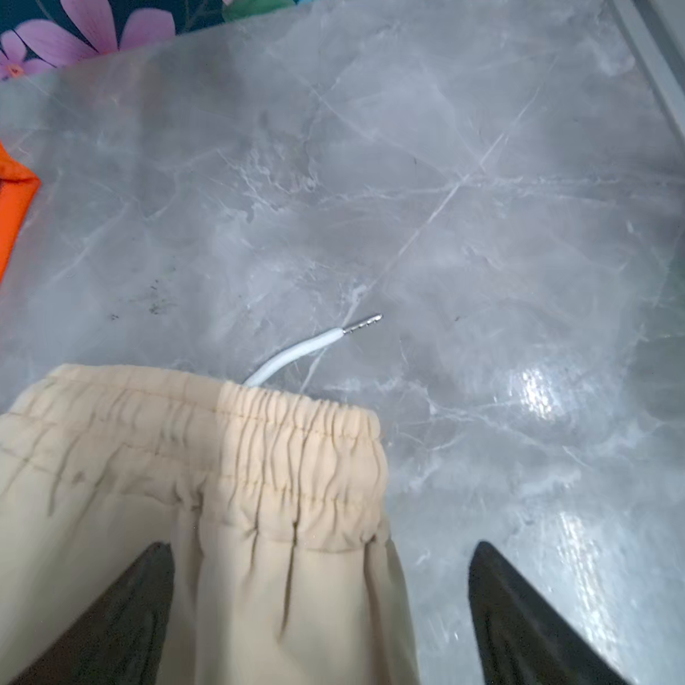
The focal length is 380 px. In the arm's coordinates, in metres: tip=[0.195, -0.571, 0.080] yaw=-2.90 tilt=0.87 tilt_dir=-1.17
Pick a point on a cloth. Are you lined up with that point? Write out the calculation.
Cloth: pixel (125, 458)
Where the gripper would land, going straight down: (335, 558)
Gap right in the image: about -0.073 m
Gap up in the image: about 0.030 m
Image right, in the arm's axes = (cos(yaw), sin(yaw)) = (cos(-2.90), sin(-2.90)) = (-0.971, -0.239)
Image up, in the arm's axes = (-sin(yaw), cos(yaw)) = (0.239, -0.971)
Move = gap right * image right + gap up * image up = -0.073 * (-0.971, -0.239) + 0.030 * (0.239, -0.971) = (0.078, -0.012) m
Goal = tip + move = (0.195, -0.571) + (0.078, -0.012) = (0.273, -0.583) m
Length of the move = sqrt(0.078^2 + (-0.012)^2) = 0.079 m
Lined up (within 0.02 m)? 0.079 >= 0.02, so no
